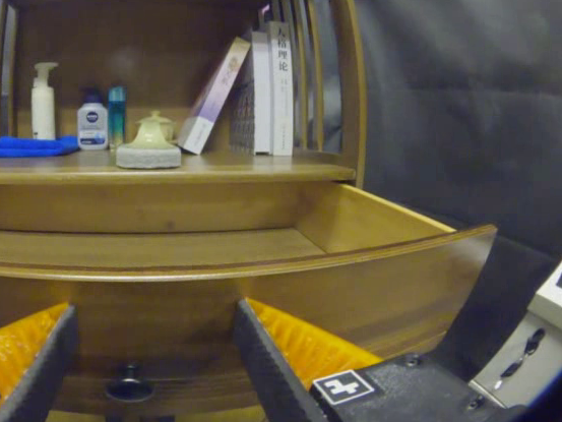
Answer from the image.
[request] Which has more distance from the camera: the countertop seen at (143, 169) or the surface at (14, 106)? Answer in JSON.
[reply] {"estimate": "surface at (14, 106)"}
[request] Which has more distance from the camera: the surface at (100, 322) or the surface at (407, 257)? Answer in JSON.
[reply] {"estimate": "surface at (407, 257)"}
[request] Which has more distance from the camera: the surface at (112, 72) or the surface at (316, 48)? Answer in JSON.
[reply] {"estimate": "surface at (112, 72)"}
